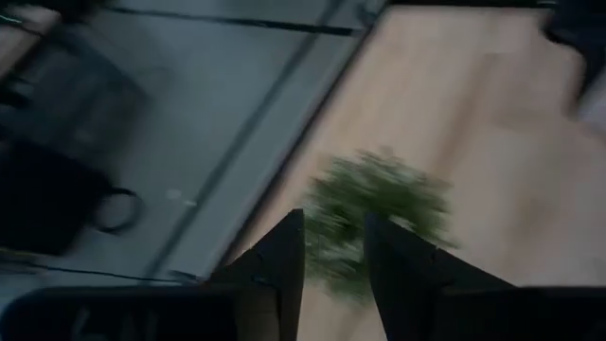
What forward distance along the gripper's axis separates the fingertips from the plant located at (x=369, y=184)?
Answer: Roughly 18.9 centimetres.
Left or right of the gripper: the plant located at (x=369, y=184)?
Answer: Hmm, right.
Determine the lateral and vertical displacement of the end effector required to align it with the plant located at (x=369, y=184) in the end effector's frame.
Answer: It's 5.4 centimetres to the right and 6.0 centimetres down.
